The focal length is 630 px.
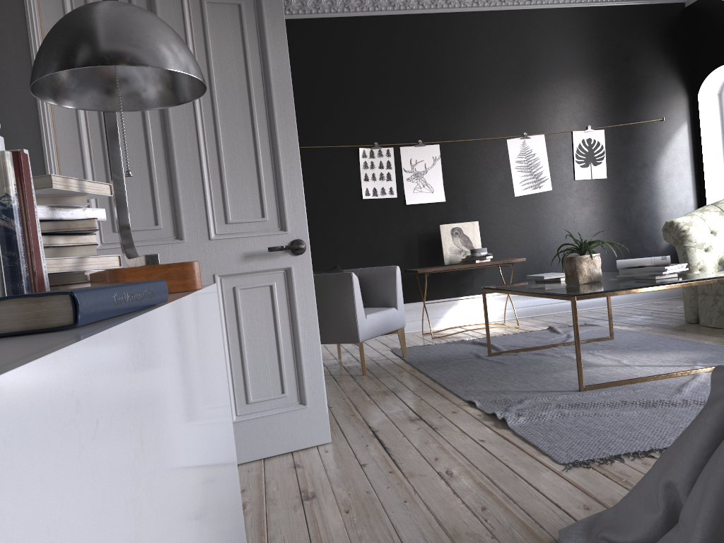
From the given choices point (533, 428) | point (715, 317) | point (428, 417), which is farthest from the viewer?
point (715, 317)

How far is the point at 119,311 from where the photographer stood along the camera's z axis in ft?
1.90

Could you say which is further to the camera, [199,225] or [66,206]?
[199,225]

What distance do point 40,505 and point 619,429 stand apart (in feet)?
9.66

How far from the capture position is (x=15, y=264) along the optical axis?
1.04 m

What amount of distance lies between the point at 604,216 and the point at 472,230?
5.80ft

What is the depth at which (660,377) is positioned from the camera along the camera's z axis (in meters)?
3.68

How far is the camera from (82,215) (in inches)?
57.8

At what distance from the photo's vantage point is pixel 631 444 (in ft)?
8.65

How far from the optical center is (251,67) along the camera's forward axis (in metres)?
2.98

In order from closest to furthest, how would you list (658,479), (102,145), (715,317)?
(658,479) → (102,145) → (715,317)

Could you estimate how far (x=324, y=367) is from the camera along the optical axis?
5.37m

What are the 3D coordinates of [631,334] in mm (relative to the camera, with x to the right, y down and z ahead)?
(2297, 427, 5352)

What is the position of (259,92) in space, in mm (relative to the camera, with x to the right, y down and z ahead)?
(-492, -917, 2998)

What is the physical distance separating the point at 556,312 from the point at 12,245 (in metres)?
6.89

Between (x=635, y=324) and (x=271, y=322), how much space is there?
4182 millimetres

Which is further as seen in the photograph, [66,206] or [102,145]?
[102,145]

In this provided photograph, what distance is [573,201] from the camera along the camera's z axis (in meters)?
7.35

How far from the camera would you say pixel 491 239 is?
7186mm

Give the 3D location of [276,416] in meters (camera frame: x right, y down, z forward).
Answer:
(-0.41, 0.64, 3.01)

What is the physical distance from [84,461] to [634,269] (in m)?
4.20

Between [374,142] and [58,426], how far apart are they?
6.82 m

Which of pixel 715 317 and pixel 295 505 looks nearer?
pixel 295 505
